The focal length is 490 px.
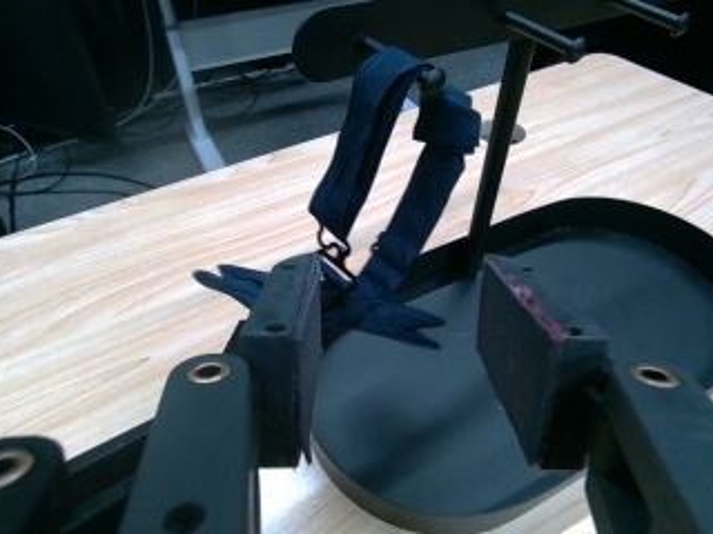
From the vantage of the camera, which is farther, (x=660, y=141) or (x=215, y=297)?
(x=660, y=141)

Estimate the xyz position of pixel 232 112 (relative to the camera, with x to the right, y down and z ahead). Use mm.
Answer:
(-462, -578, 1801)

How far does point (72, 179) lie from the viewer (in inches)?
60.21

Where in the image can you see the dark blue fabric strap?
(382, 190)

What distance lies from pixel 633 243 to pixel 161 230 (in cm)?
36.6

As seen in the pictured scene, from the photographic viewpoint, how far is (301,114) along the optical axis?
179.0cm

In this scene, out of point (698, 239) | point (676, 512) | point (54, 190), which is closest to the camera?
point (676, 512)

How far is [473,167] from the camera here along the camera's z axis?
0.44m

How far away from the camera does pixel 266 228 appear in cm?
38.6

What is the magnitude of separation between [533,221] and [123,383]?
0.971ft

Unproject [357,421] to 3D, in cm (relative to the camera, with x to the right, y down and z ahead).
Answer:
(0.0, 8.6, 26.8)

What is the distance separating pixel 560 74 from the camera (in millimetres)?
574

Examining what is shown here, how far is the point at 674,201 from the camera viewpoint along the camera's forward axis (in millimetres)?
403

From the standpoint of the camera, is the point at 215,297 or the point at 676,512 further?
the point at 215,297

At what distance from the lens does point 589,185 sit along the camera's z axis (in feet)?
1.38

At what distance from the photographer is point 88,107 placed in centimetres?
136.2

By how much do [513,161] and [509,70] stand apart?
0.23 metres

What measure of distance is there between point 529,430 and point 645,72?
0.64m
